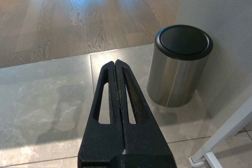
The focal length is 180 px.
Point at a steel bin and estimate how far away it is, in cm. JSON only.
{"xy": [179, 67], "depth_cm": 63.0}
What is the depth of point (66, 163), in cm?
70.2
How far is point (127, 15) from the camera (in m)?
1.287
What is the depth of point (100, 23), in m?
1.266
